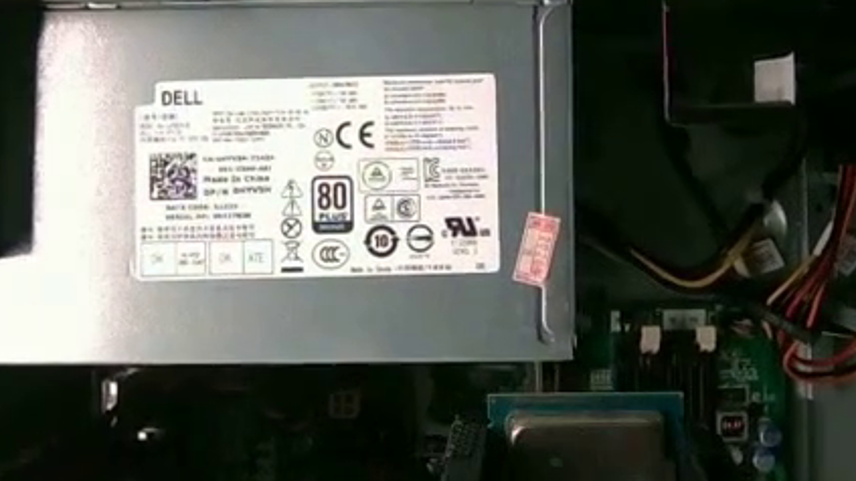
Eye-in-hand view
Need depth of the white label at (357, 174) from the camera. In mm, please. 170 millimetres
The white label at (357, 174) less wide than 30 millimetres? no
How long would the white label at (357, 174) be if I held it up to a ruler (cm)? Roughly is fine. 8 centimetres
